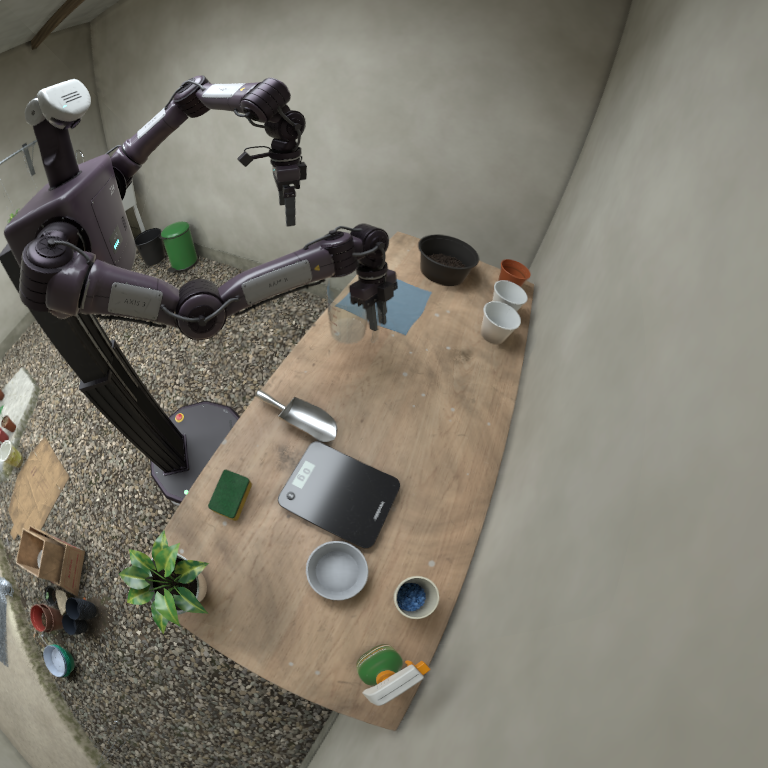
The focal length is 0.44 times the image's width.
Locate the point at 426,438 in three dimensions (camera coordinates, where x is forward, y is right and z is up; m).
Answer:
(0.784, 0.101, -0.130)

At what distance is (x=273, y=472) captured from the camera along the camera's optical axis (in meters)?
0.688

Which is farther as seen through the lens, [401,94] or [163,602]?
[401,94]

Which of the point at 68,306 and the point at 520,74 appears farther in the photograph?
the point at 520,74

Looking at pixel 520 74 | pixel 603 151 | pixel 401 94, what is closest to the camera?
pixel 603 151

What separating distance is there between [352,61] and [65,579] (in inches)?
111.31

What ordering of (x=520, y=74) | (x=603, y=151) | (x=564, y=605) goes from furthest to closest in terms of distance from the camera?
(x=520, y=74)
(x=603, y=151)
(x=564, y=605)

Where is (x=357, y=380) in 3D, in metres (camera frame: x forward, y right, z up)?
(0.856, -0.068, 0.009)

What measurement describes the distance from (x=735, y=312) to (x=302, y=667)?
0.811m

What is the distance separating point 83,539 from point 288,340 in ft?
5.752

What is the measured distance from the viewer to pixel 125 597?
1042 millimetres

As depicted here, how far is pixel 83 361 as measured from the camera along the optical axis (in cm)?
63.3

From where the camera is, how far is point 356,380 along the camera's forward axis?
0.856 meters

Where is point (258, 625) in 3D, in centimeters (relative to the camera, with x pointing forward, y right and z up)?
(49.7, -24.3, -46.7)

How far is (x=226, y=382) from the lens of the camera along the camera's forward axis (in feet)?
5.990

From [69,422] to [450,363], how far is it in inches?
91.12

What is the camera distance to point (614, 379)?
15.10 inches

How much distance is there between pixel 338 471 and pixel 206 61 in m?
2.357

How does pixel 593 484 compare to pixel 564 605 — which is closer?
pixel 564 605

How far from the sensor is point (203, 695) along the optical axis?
34.02 inches

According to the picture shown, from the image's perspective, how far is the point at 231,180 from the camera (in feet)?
5.900

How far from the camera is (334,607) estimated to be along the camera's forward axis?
54.2 centimetres

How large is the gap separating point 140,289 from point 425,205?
57.53 inches
